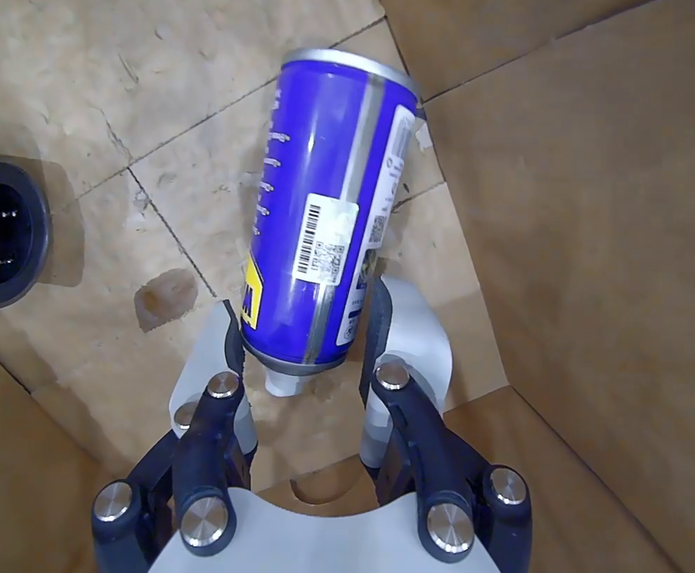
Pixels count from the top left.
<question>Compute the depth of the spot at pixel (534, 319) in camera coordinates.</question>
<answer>Around 12.1 centimeters.</answer>
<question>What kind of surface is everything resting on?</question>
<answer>Worn brown cardboard, inside a box</answer>
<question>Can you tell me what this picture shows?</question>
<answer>A two-fingered gripper reaches around one end of a blue can with white labels, which lies inside a cardboard box with part of a dark round object at the left edge.</answer>
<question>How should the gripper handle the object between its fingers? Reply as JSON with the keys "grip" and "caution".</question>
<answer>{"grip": "Close both fingers evenly on the sides of the cylinder and lift it steadily", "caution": "Avoid squeezing too hard, denting it or pressing the nozzle end, since it looks like a pressurised can"}</answer>
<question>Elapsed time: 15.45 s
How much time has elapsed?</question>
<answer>15.45 seconds</answer>
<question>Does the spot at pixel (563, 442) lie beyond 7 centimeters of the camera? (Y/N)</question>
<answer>Y.</answer>
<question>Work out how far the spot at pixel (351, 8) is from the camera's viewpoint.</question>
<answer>Around 11.5 centimeters.</answer>
